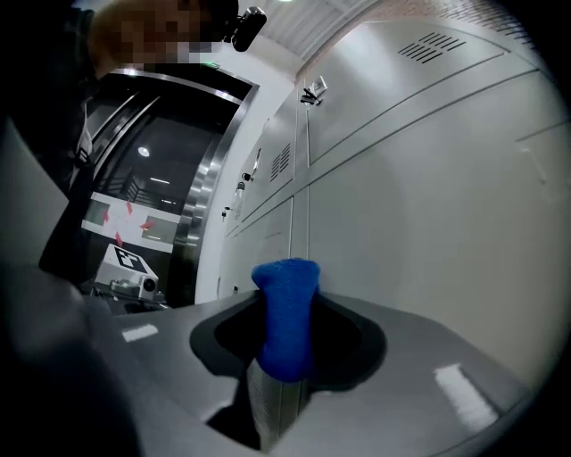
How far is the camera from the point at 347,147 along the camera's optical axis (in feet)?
0.386

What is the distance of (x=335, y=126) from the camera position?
0.139 meters

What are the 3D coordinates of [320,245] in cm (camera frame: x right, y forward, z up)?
(3.1, 12.1, -1.9)

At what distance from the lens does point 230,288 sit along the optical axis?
0.348 meters

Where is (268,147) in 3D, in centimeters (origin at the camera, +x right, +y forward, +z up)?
(-5.6, 36.3, 22.8)

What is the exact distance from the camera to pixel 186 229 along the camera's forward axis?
695 millimetres

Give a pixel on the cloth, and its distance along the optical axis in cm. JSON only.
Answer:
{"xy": [285, 311], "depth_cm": 8.4}

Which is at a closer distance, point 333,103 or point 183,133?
point 333,103

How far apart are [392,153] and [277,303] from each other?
13.7 centimetres

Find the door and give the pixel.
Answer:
(436, 195)

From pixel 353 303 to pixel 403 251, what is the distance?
45mm

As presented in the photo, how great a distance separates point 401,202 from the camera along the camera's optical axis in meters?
0.071

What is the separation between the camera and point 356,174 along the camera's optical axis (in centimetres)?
10.4

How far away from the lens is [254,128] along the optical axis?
951 millimetres

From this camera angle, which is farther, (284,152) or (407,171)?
(284,152)

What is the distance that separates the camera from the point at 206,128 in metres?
0.963

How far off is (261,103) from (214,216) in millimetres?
1316

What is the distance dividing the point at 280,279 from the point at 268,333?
0.044 meters

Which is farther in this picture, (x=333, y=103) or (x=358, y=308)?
(x=333, y=103)
